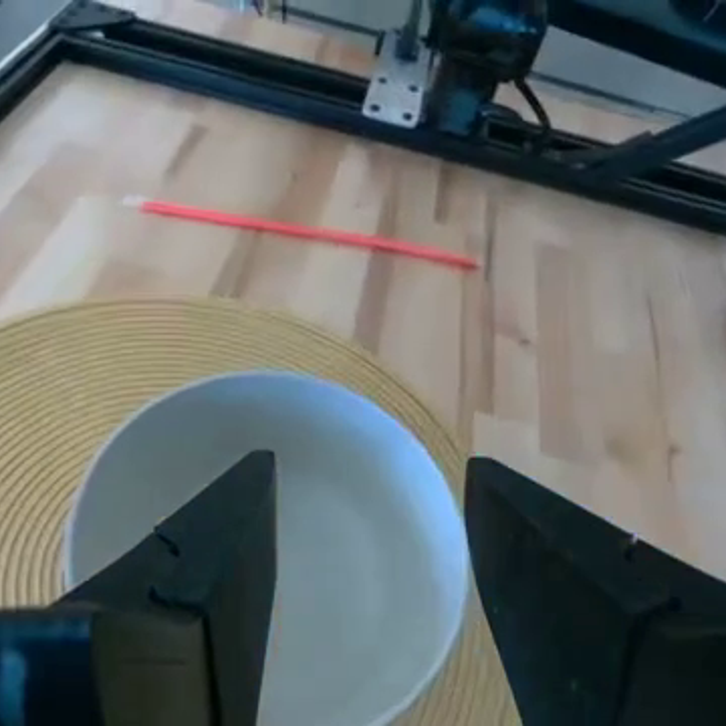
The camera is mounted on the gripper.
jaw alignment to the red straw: 13 cm to the left, then 0 cm up
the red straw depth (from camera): 49 cm
